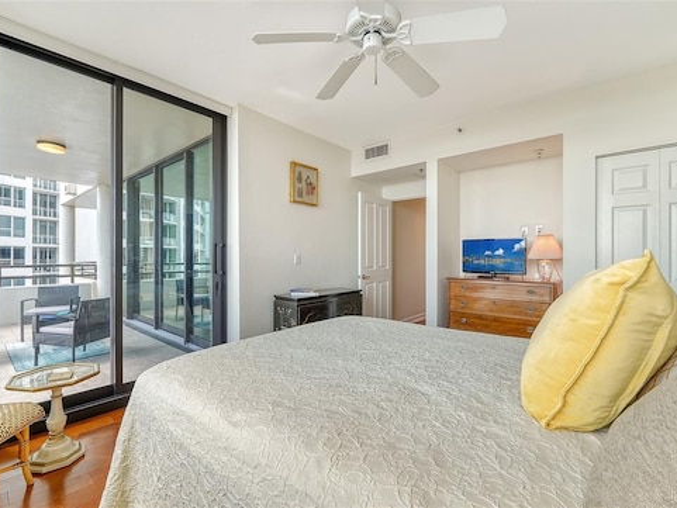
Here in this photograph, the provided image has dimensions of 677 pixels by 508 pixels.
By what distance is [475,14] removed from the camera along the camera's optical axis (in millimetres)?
1647

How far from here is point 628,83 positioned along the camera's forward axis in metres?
2.86

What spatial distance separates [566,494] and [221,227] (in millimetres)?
3128

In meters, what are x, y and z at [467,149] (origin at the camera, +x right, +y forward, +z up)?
(1.35, 3.63, 1.09)

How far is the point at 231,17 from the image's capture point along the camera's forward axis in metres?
2.03

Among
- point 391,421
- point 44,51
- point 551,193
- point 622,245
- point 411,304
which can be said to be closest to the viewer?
point 391,421

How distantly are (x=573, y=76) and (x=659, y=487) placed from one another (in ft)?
10.6

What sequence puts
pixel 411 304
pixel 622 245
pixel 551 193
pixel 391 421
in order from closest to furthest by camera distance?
pixel 391 421 < pixel 622 245 < pixel 551 193 < pixel 411 304

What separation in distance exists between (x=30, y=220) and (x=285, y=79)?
262 centimetres

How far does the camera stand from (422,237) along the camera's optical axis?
630 cm

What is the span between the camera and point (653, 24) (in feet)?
7.22

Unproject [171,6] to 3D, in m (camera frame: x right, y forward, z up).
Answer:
(-0.97, 1.93, 1.43)

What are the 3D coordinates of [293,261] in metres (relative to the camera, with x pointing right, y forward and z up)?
(-0.50, 3.73, -0.08)

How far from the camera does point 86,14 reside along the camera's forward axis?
198 centimetres

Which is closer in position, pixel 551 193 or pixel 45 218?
pixel 45 218

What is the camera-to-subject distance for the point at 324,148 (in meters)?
4.15

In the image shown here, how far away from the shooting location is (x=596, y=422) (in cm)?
79

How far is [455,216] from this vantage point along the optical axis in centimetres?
428

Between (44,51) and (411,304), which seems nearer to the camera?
(44,51)

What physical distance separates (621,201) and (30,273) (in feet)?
17.6

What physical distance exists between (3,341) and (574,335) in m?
4.15

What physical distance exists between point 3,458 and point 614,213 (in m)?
4.66

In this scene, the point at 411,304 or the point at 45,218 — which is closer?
the point at 45,218
